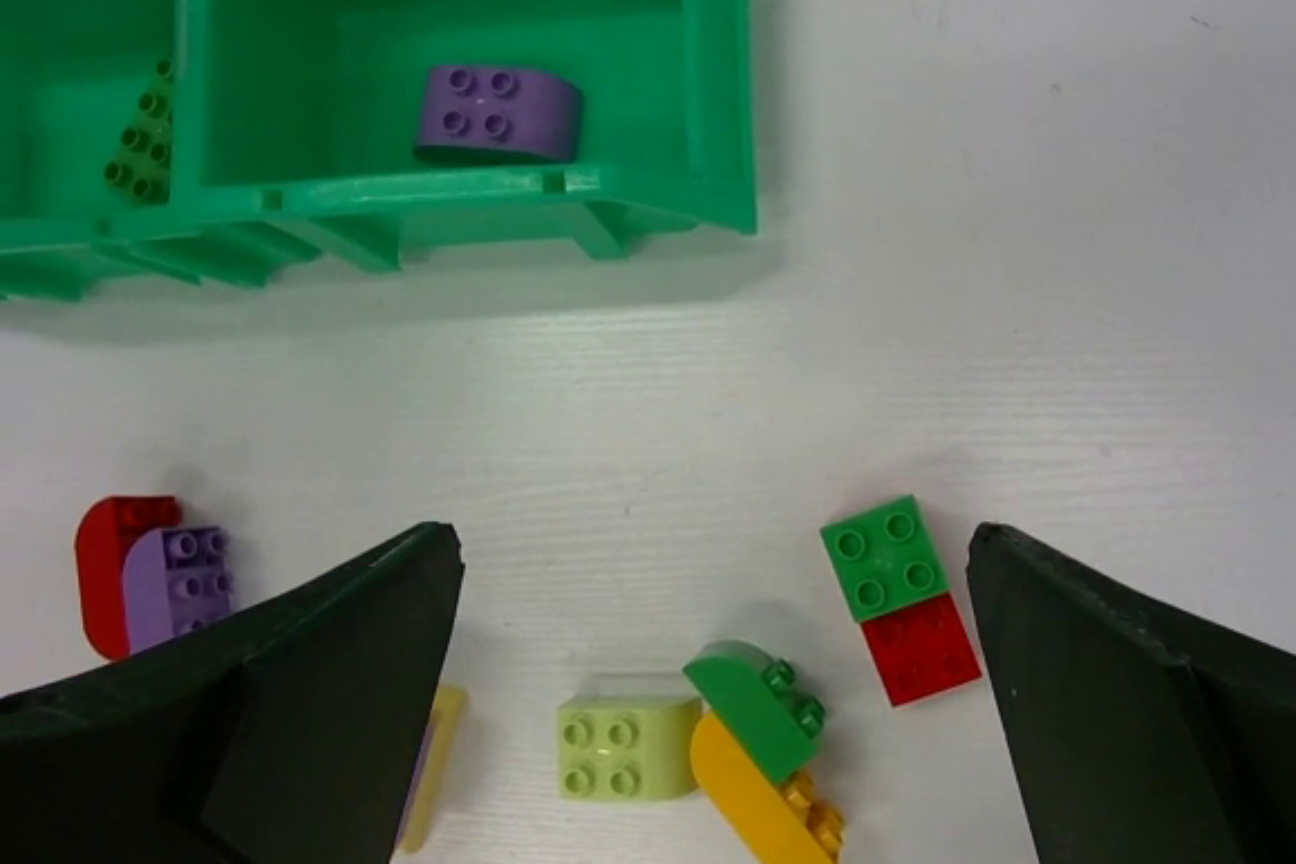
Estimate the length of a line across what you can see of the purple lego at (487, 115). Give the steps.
Actual size ≈ 5.7 cm
Endpoints: (424, 111), (580, 123)
Size in the image = sqrt((580 - 424)^2 + (123 - 111)^2) = 156 px
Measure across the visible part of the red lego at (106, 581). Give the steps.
Actual size ≈ 5.3 cm
Endpoints: (87, 633), (139, 498)
Size in the image = sqrt((139 - 87)^2 + (633 - 498)^2) = 145 px
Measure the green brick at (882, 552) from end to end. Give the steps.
Actual size ≈ 3.1 cm
Endpoints: (866, 510), (903, 606)
Size in the image = sqrt((903 - 866)^2 + (606 - 510)^2) = 103 px
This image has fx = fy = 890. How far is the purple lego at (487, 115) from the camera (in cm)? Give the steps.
Distance from the camera = focal length * actual size / size in the image = 890 * 5.7 / 156 = 32.5 cm
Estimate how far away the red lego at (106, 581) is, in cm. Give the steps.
Distance from the camera = focal length * actual size / size in the image = 890 * 5.3 / 145 = 32.5 cm
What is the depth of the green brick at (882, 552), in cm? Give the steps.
Distance from the camera = focal length * actual size / size in the image = 890 * 3.1 / 103 = 26.8 cm
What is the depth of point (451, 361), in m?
0.343
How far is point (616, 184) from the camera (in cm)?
25.6
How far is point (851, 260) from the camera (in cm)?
31.8
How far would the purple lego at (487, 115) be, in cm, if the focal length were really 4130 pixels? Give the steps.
Distance from the camera = focal length * actual size / size in the image = 4130 * 5.7 / 156 = 150.9 cm
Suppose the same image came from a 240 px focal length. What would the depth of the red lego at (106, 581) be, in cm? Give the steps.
Distance from the camera = focal length * actual size / size in the image = 240 * 5.3 / 145 = 8.8 cm
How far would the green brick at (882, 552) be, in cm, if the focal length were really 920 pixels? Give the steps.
Distance from the camera = focal length * actual size / size in the image = 920 * 3.1 / 103 = 27.7 cm
